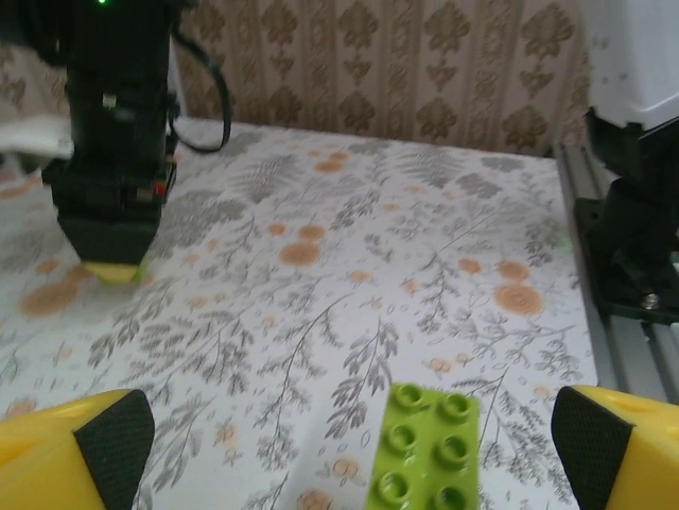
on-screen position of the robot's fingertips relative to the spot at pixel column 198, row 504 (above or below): above
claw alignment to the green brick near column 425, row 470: right by 2 cm and down by 4 cm
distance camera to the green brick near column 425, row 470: 12 cm
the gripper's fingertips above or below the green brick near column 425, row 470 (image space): above
